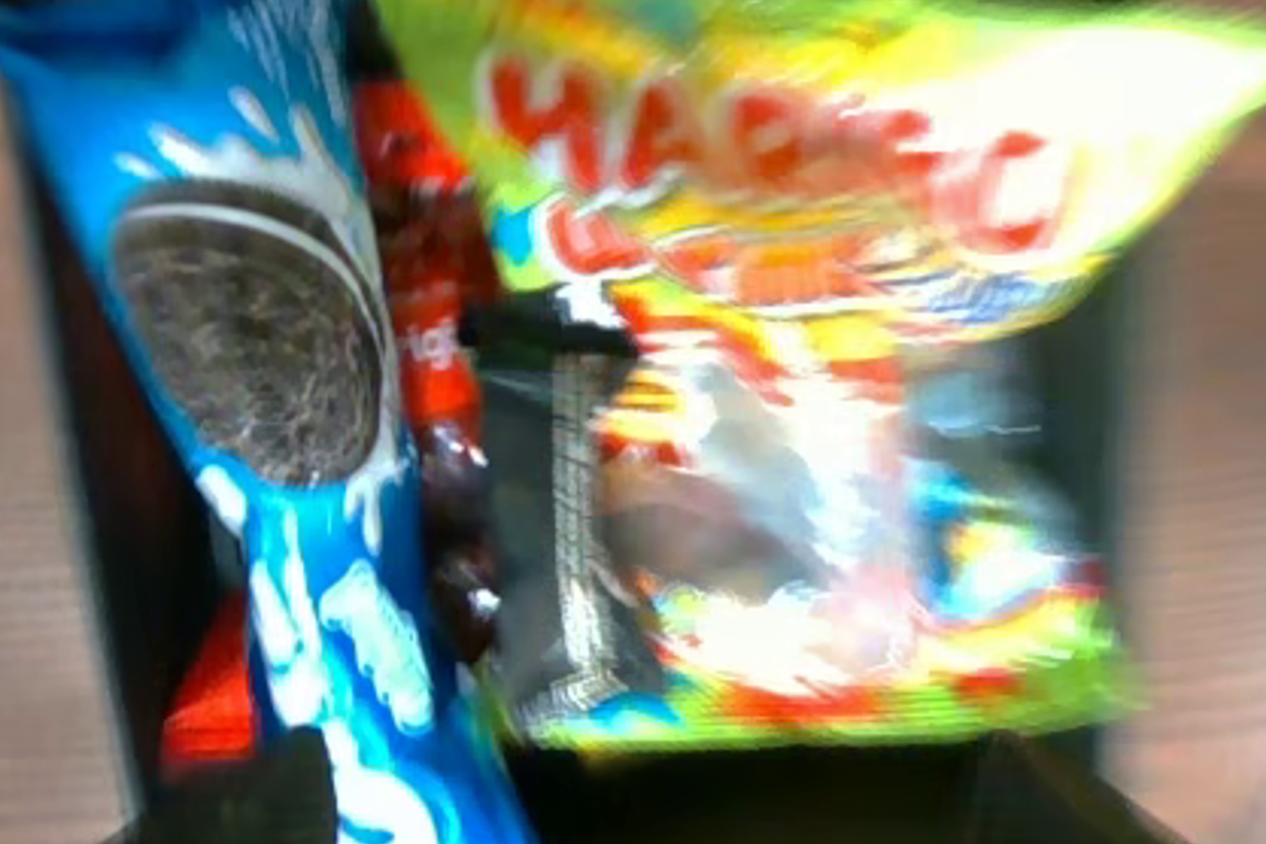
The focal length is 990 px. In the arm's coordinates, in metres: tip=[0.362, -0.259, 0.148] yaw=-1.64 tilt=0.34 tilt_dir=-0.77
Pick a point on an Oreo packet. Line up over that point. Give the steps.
Oreo packet: pixel (174, 83)
Spot straight below the gripper: (528, 520)
Offset right in the image ≈ -0.048 m
Offset up in the image ≈ 0.071 m
Image right, in the arm's axes = (cos(yaw), sin(yaw)) = (cos(-1.64), sin(-1.64)) = (-0.069, -0.998)
Image up, in the arm's axes = (-sin(yaw), cos(yaw)) = (0.998, -0.069)
Move = offset right × image right + offset up × image up = -0.048 × (-0.069, -0.998) + 0.071 × (0.998, -0.069) = (0.074, 0.043) m
New position = tip + move = (0.362, -0.259) + (0.074, 0.043) = (0.436, -0.216) m
Distance to move = √(0.074² + 0.043²) = 0.086 m
Lined up to begin with (within 0.02 m)? 0.086 ≥ 0.02, so no
